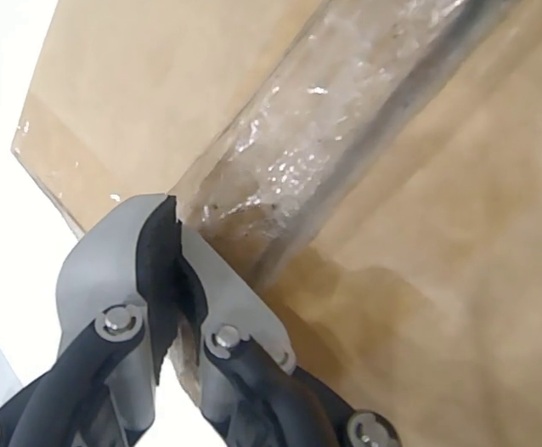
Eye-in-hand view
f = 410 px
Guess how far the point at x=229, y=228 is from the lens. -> 5.0 in
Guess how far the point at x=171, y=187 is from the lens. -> 5.3 in
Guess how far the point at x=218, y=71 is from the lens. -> 4.8 in
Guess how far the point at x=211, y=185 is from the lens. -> 5.0 in
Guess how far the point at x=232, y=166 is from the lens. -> 4.8 in
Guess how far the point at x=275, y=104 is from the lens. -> 4.5 in
